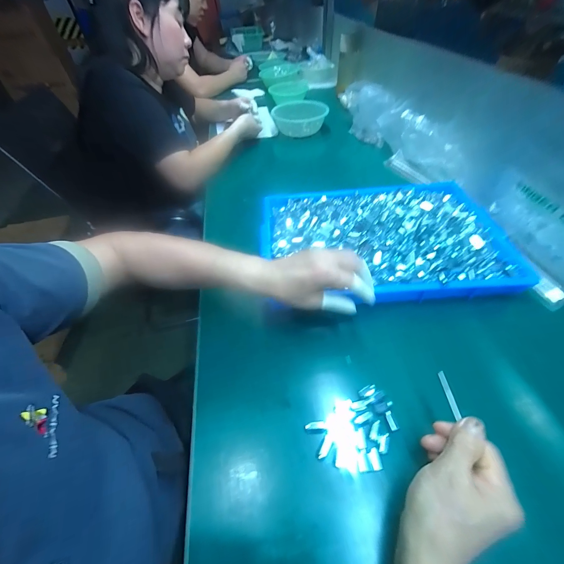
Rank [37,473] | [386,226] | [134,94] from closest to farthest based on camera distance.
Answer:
[37,473], [386,226], [134,94]

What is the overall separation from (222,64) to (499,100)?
4.474ft

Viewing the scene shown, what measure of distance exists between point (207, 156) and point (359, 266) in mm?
588

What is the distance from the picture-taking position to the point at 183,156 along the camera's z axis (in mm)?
673

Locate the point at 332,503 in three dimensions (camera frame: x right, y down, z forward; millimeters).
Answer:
(54, 238, 281)

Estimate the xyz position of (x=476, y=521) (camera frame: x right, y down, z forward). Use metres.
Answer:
(0.157, 0.193, 0.211)

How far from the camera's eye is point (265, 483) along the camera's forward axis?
11.92 inches

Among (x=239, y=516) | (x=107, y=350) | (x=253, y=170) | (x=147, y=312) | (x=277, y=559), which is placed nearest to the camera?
(x=277, y=559)

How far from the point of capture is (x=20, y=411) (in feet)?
0.68

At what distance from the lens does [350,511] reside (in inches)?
10.87

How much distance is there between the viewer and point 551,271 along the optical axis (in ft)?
1.38

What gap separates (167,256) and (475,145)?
63.6cm

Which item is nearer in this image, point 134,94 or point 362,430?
point 362,430

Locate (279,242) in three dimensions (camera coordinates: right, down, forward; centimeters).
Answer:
(-0.4, -7.1, 46.5)

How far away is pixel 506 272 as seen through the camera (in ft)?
1.36

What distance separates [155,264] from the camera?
1.162 ft

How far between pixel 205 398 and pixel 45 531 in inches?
7.32

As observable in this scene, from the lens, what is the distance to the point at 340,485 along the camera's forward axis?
29.1 cm

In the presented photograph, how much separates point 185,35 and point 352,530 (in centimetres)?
108.3

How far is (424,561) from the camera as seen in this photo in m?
0.21

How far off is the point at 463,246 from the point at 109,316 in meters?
1.36

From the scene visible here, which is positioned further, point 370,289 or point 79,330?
point 79,330

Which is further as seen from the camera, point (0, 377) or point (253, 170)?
point (253, 170)
